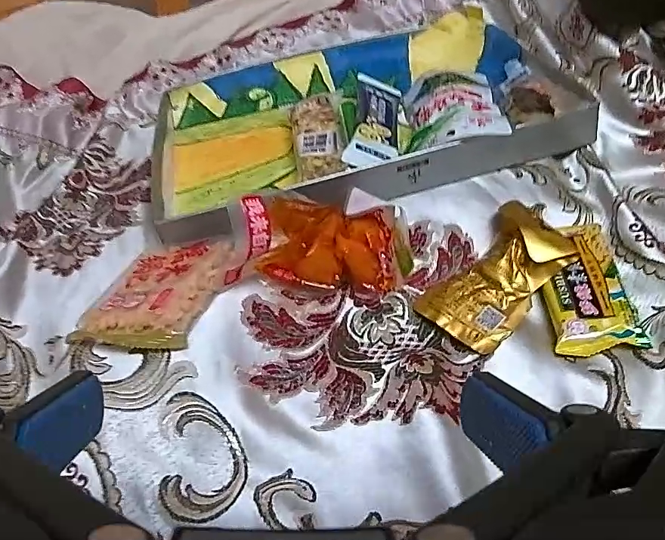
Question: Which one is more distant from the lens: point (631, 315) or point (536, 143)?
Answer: point (536, 143)

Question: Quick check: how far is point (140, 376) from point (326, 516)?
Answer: 12.6 cm

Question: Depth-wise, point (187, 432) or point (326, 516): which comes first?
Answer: point (326, 516)

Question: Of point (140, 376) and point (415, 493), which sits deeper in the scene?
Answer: point (140, 376)

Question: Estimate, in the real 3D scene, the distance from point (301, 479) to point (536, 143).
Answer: 29.9 cm

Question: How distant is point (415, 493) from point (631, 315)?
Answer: 16.1 cm

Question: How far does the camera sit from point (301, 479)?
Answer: 24.7 cm

